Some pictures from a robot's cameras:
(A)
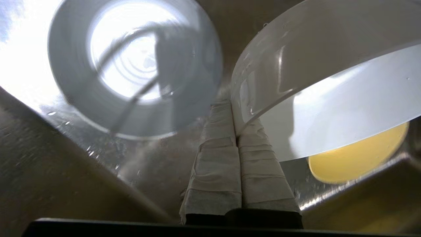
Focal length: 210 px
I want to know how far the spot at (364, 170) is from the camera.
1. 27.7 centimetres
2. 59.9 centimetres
1
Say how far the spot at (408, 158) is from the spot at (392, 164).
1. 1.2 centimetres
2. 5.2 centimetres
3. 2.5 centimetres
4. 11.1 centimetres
3
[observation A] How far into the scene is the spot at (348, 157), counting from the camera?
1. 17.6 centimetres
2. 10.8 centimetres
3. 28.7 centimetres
3
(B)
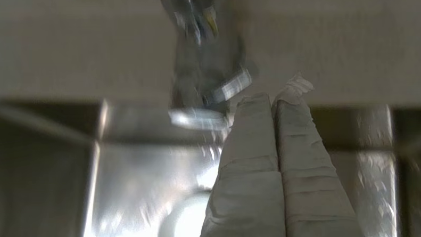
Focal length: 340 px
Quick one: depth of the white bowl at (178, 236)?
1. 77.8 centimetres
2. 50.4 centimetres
2
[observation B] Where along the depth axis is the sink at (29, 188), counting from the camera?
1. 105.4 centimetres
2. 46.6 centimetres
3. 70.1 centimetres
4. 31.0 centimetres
2
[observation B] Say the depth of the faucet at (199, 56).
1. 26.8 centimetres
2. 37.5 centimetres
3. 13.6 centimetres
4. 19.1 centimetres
1
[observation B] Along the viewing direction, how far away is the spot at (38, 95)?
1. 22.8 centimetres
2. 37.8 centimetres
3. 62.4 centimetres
2
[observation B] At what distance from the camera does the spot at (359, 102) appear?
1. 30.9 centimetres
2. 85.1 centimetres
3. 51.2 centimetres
1
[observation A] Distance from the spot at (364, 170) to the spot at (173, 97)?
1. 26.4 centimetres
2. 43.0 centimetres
1
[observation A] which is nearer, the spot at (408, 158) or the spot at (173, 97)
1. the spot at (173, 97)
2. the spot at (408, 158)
1
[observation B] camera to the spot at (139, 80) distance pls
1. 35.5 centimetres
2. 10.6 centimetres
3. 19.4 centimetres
1
